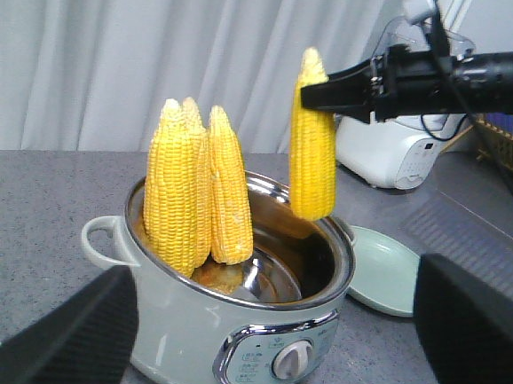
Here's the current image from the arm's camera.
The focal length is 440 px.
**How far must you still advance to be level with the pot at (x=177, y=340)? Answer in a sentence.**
Projected onto the approach axis, the distance from the fingertips to the pot at (x=177, y=340) comes to 0.194 m.

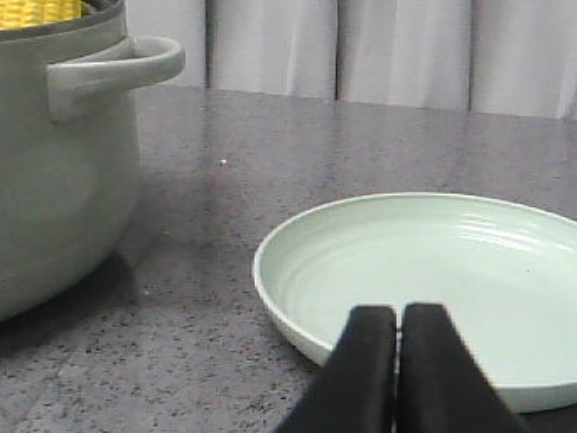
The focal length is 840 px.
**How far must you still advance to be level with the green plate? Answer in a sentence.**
Projected onto the approach axis, the distance from the fingertips to the green plate comes to 0.269 m.

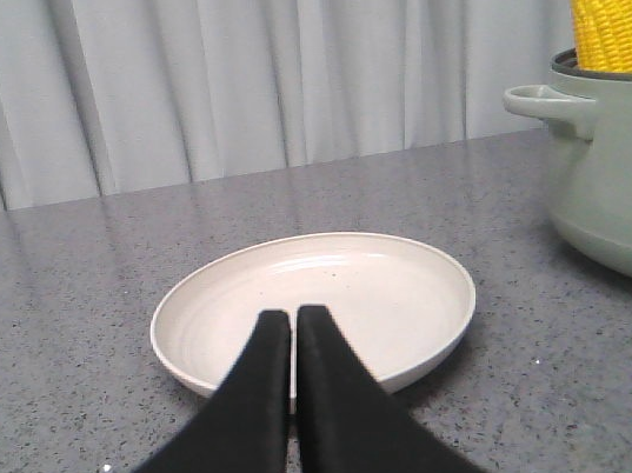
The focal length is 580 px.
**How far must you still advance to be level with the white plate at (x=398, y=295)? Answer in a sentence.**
Projected onto the approach axis, the distance from the fingertips to the white plate at (x=398, y=295) comes to 0.237 m.

